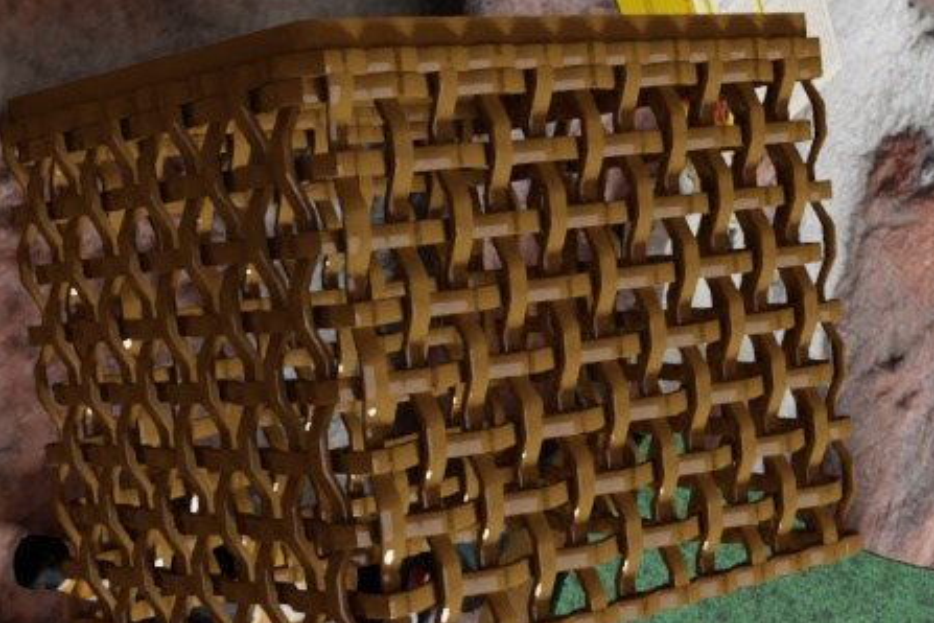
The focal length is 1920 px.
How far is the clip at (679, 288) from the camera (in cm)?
102.0
